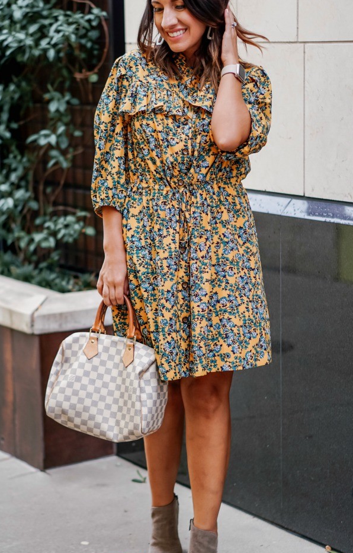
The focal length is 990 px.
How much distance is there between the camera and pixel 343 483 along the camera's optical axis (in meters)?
3.51

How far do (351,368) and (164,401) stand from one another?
27.9 inches

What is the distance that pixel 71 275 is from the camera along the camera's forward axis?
516 centimetres

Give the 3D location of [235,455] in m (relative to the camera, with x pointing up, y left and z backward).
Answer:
(-0.72, -0.24, -3.99)

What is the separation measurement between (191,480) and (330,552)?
0.65 m

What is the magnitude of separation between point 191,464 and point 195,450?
0.06 meters

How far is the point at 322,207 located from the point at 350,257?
0.76 ft

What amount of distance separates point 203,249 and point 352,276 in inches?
24.0

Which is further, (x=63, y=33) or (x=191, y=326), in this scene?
(x=63, y=33)

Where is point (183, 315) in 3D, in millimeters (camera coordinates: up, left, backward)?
(-124, -23, -3126)

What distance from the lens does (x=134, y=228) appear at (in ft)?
10.3

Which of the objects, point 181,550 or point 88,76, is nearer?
point 181,550

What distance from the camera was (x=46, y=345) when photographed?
172 inches

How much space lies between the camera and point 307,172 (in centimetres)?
359

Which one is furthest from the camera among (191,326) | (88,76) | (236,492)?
(88,76)

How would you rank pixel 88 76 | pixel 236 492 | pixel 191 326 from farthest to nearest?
pixel 88 76, pixel 236 492, pixel 191 326

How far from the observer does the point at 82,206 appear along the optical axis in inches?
201

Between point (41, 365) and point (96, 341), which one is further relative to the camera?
point (41, 365)

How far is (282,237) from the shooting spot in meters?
3.66

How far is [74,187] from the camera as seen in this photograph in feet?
16.9

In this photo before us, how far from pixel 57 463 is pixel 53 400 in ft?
4.76

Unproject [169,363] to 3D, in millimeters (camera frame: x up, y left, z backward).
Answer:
(-270, 23, -3081)

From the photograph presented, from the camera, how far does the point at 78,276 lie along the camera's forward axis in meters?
5.15
